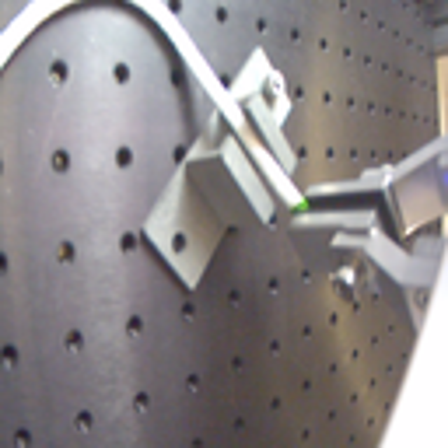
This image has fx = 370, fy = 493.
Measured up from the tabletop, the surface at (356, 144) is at 0cm.
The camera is 13cm above the tabletop.
